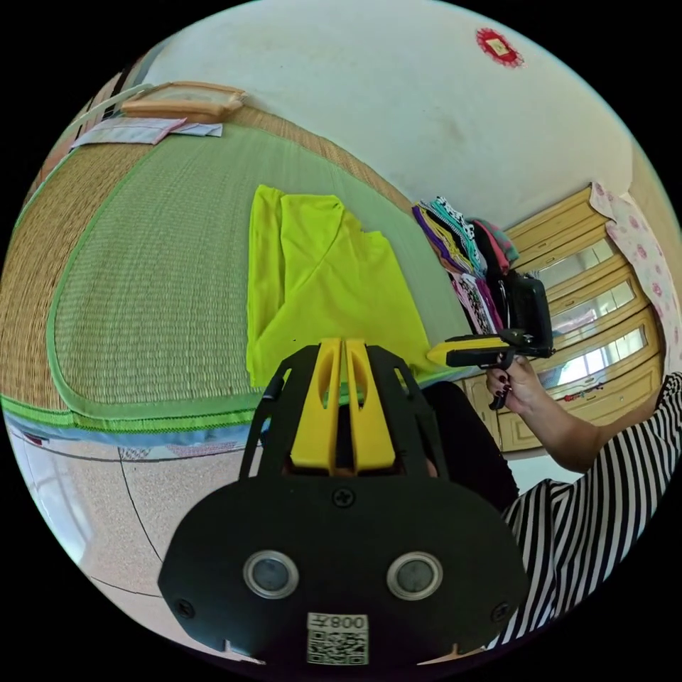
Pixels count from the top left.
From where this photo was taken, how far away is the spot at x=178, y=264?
178 millimeters.
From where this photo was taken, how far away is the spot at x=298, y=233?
283 millimeters.
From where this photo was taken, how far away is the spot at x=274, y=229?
267 millimeters.
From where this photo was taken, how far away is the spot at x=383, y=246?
458 millimeters.
